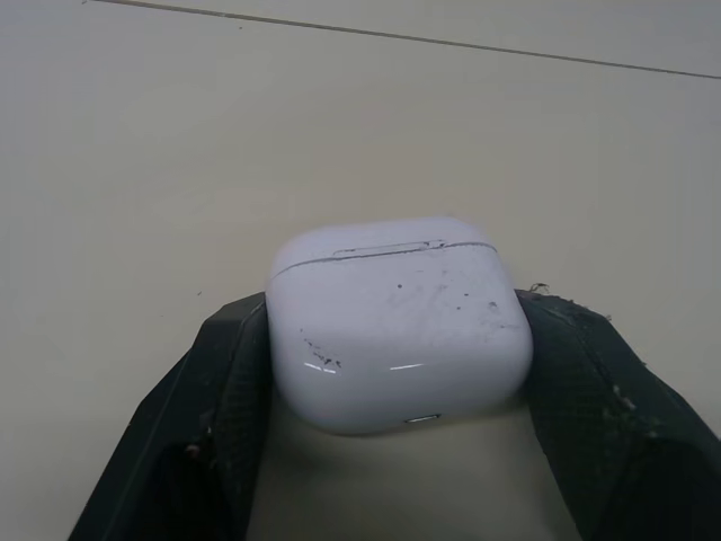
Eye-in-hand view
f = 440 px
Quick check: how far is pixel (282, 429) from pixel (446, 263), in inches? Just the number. 1.9
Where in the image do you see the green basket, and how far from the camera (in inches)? Not in view
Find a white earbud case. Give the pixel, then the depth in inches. (400, 322), 3.1 inches
